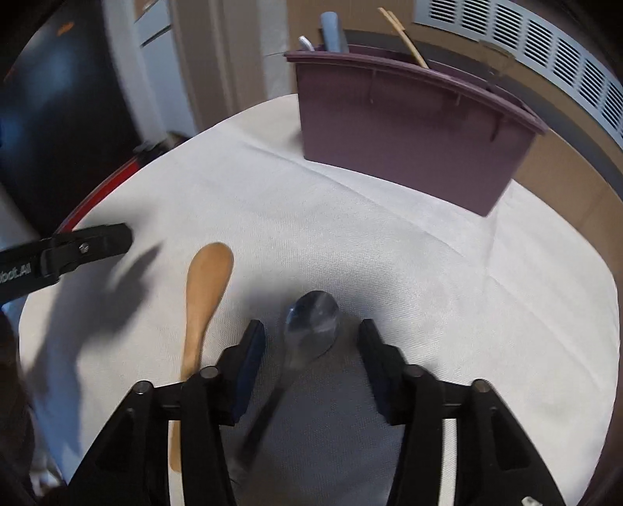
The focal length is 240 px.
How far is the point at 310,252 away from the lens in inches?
5.85

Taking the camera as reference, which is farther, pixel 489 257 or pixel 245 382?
pixel 489 257

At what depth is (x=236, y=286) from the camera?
136mm

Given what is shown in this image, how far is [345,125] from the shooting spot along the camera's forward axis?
6.30 inches

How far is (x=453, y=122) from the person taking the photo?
0.118 meters

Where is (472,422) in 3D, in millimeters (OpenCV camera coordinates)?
(52, 51, 51)

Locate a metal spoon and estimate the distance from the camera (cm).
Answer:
(311, 323), 11.5 cm

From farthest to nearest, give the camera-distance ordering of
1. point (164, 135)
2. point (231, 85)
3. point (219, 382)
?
point (164, 135), point (231, 85), point (219, 382)

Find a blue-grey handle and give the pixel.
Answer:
(333, 33)

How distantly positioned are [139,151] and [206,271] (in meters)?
1.494

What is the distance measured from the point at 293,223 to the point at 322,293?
0.060 m

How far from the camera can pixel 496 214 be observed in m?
0.168

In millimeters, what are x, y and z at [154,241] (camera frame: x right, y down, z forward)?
(-119, -18, 156)

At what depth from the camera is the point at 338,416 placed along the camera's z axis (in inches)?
3.82

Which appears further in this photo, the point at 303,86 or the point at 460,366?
the point at 303,86

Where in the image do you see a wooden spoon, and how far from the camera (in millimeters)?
(205, 299), 128 millimeters

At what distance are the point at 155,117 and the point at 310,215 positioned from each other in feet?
5.430

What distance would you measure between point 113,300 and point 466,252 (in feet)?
0.840

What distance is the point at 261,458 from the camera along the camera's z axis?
8.5cm

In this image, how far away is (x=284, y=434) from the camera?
3.64 inches
